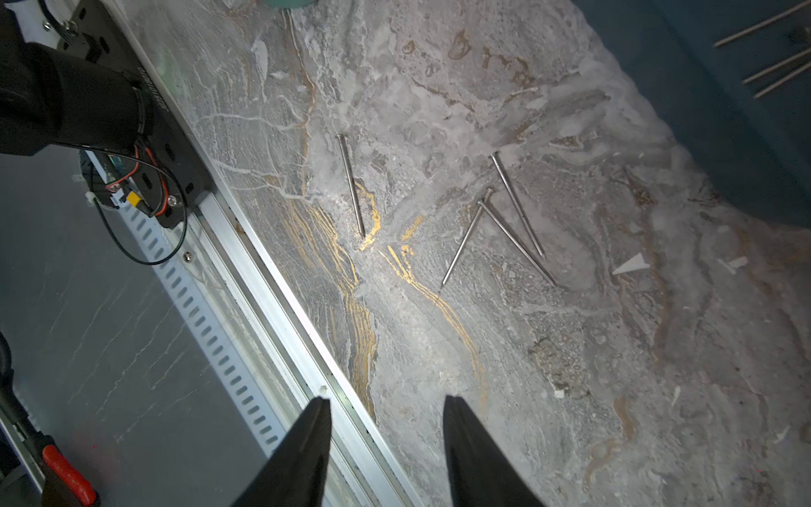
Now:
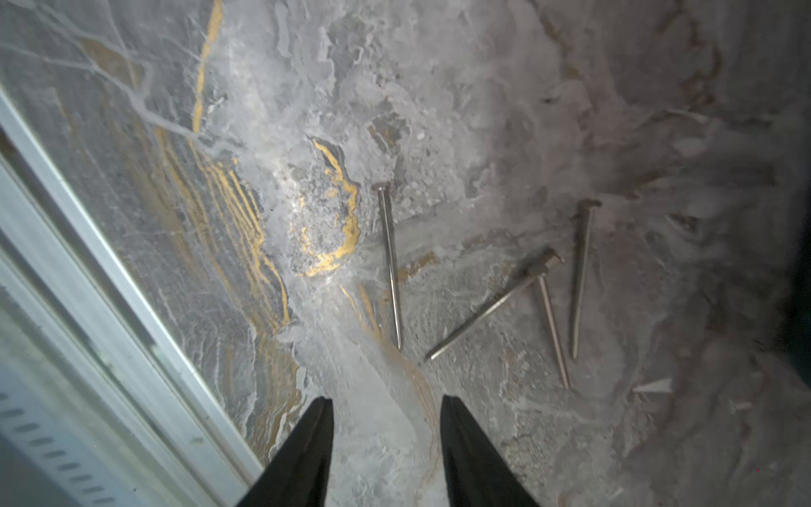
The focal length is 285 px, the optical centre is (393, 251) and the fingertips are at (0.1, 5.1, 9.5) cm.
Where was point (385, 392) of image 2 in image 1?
[425, 320]
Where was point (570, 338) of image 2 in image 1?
[533, 243]
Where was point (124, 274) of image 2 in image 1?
[281, 278]
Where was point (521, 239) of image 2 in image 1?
[466, 189]
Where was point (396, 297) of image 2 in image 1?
[410, 248]
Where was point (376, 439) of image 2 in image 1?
[431, 364]
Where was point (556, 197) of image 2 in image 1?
[475, 159]
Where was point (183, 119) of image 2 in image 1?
[298, 192]
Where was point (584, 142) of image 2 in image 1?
[475, 127]
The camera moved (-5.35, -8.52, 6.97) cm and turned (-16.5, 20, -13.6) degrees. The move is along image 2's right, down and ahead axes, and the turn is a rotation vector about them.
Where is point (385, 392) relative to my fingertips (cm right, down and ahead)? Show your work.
Same point in image 1: (425, 320)
Lens distortion: small
Corrected for the turn = (425, 320) rotated by (16.5, -20, 13.6) degrees = (317, 231)
Disparity in y = 231 − 392 = -161 px
Pixels from centre = 231 − 251 = -20 px
Depth = (focal length × move down − pixels from centre × move ahead) ÷ disparity = (285 × (-8.52) − (-20) × 6.97) ÷ (-161) = (-2428.2 − (-139.4)) ÷ (-161) = -2288.8 ÷ (-161) = 14.2 cm
Right of the camera ≈ -0.4 cm
Down from the camera ≈ 6.5 cm
From the fingertips = (right, down, depth) − fingertips = (-0.4, 6.5, 14.2) − (0.1, 5.1, 9.5) = (-0.5, 1.4, 4.7) cm
Between the fingers? no
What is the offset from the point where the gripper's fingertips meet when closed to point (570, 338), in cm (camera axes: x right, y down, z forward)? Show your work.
Same point in image 1: (533, 243)
Lens distortion: small
Corrected for the turn = (533, 243) rotated by (16.5, -20, 13.6) degrees = (434, 183)
Disparity in y = 183 − 338 = -155 px
Pixels from centre = 183 − 251 = -68 px
Depth = (focal length × move down − pixels from centre × move ahead) ÷ disparity = (285 × (-8.52) − (-68) × 6.97) ÷ (-155) = (-2428.2 − (-473.96)) ÷ (-155) = -1954.24 ÷ (-155) = 12.6 cm
Right of the camera ≈ 7.8 cm
Down from the camera ≈ 3.6 cm
From the fingertips = (right, down, depth) − fingertips = (7.8, 3.6, 12.6) − (0.1, 5.1, 9.5) = (7.7, -1.5, 3.1) cm
Between the fingers? no
